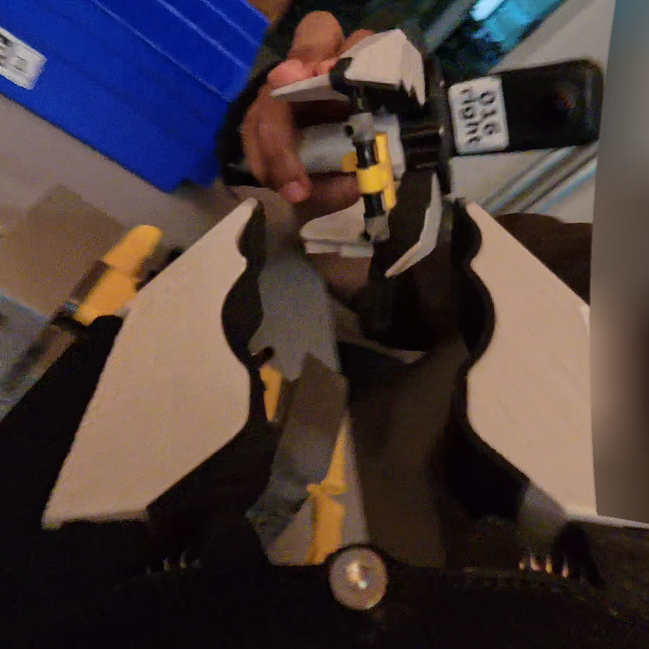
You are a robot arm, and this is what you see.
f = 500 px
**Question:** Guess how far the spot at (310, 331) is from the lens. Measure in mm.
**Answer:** 428 millimeters

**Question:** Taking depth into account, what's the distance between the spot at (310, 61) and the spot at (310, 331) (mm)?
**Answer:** 238 millimeters

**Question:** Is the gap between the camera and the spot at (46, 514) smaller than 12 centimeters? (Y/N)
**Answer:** Y

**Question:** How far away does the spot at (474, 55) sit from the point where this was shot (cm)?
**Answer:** 414 centimeters

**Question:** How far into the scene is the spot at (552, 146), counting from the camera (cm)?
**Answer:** 25 centimeters

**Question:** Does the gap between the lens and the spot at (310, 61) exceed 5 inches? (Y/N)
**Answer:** Y

